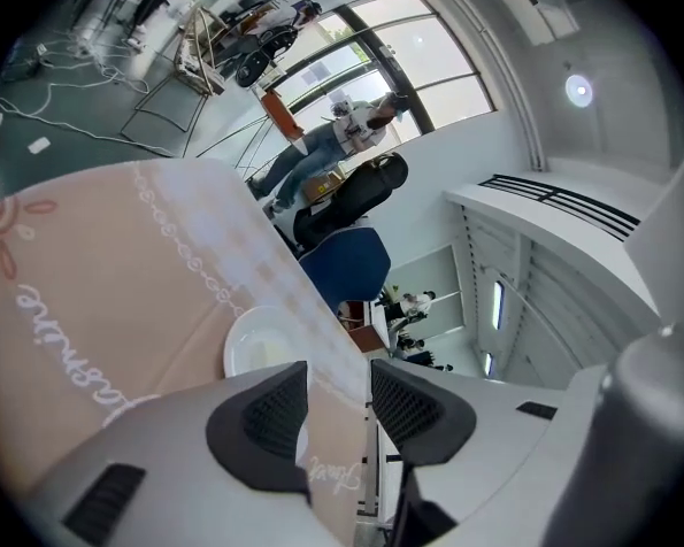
what is distance of pixel column 468, row 275 to the camera
Give it in millimeters. -> 3745mm
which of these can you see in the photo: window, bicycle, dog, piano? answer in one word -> window
What's the range from the camera to the plate at column 256, row 339 in millimeters? -> 195mm
How far does pixel column 342, row 138 lie from the point of view of this shot in millimeters? -> 1176mm
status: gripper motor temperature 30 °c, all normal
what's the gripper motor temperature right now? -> 30 °c
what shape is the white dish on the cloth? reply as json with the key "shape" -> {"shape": "round"}
Please tell me whether pixel column 351, row 130 or pixel column 314, row 182 is farther from the camera. -> pixel column 314, row 182
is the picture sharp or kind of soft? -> a bit soft and blurry
